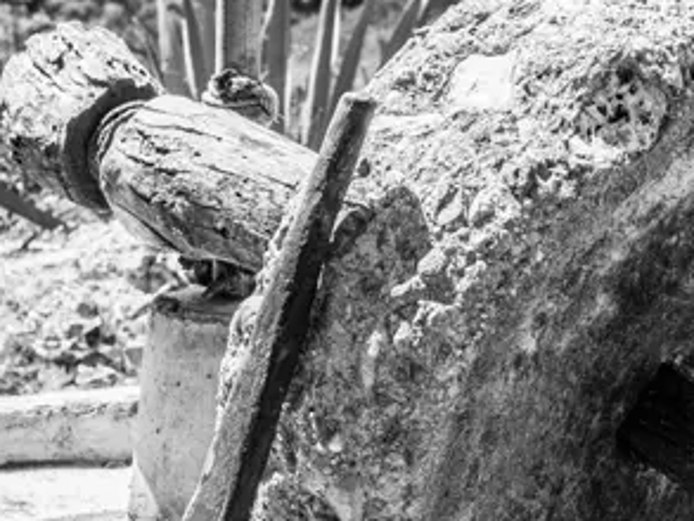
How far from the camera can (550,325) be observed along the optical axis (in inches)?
116

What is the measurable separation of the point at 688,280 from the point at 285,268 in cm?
70

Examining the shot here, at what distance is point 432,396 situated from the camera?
9.17 ft

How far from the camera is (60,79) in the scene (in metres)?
3.89

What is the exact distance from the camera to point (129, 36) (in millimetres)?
11946

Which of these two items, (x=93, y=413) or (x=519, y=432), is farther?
(x=93, y=413)

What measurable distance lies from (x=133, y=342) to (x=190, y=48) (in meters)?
1.29

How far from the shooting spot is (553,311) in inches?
116

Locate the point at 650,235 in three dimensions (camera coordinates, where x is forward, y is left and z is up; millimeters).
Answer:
(3080, -442, 36)

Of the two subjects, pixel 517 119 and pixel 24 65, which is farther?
pixel 24 65

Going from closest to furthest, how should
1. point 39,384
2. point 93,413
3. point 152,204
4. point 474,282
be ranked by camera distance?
point 474,282, point 152,204, point 93,413, point 39,384

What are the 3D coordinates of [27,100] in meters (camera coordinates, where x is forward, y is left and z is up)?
(3.94, 0.59, 0.29)

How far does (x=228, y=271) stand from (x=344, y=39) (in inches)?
420

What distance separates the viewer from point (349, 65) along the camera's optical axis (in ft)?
25.3

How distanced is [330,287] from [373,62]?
12.2 meters

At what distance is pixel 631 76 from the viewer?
2.93 m

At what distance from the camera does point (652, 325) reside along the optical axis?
10.5 feet

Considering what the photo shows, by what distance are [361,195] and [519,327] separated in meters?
0.28

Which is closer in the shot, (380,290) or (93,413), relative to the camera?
(380,290)

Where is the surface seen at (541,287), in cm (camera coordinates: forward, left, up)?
(287, -26, -4)

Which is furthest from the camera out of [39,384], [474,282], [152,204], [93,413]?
[39,384]

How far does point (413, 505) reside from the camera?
2833 mm

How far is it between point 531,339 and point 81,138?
48.3 inches
